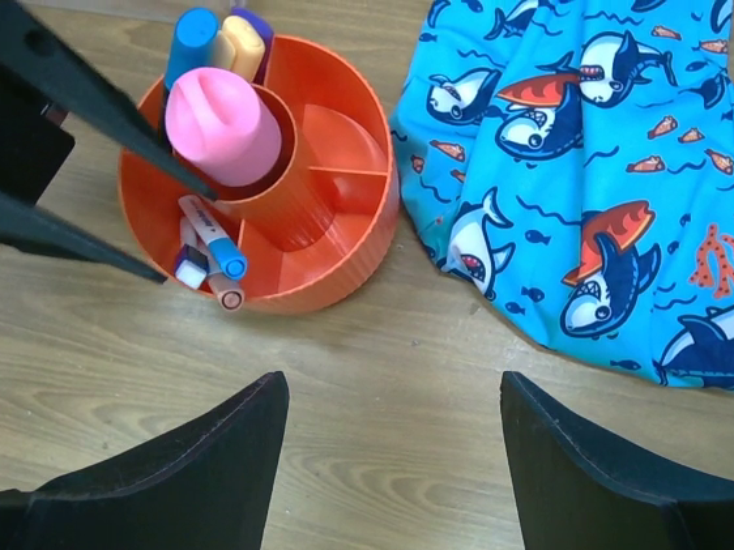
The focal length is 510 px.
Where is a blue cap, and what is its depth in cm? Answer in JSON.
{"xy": [195, 32], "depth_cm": 22.2}
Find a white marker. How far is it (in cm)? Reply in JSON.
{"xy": [213, 234], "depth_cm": 27.0}
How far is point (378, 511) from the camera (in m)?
0.338
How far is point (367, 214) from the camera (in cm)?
32.9
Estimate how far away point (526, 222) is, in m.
0.330
